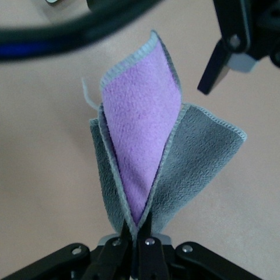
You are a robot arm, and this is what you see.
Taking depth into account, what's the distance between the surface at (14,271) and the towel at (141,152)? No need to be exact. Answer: 39 centimeters
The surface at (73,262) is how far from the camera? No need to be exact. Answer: 10 centimeters
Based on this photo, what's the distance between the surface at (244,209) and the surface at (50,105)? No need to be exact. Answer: 41 centimeters
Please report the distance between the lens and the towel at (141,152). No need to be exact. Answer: 16 centimeters
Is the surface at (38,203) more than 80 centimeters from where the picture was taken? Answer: No
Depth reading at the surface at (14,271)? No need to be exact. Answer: 40 centimeters
